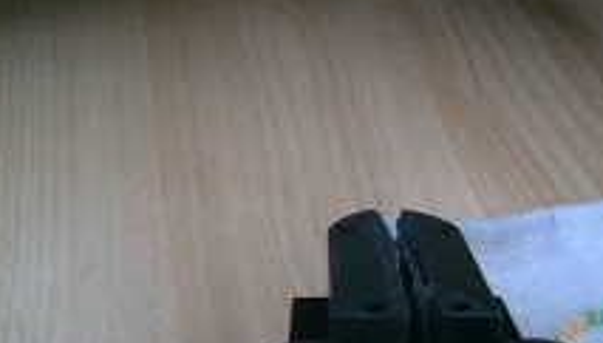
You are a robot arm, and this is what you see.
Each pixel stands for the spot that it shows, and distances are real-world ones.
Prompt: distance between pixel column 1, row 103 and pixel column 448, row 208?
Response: around 13.4 cm

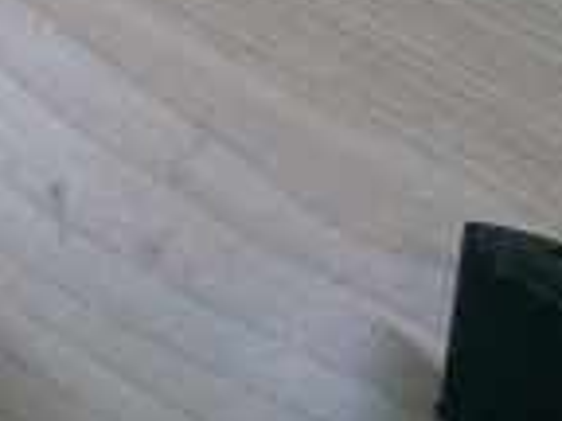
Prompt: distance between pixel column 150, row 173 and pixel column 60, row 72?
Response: around 2.3 cm

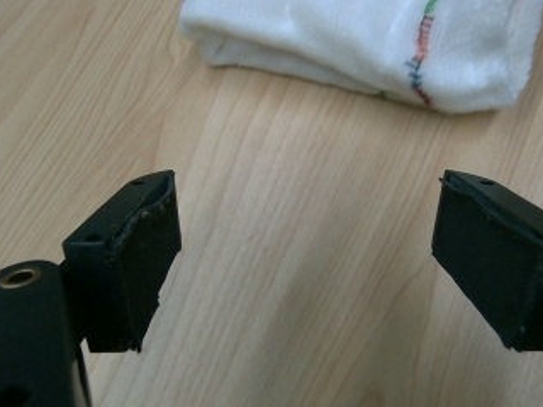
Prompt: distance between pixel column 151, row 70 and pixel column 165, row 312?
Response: around 12.5 cm

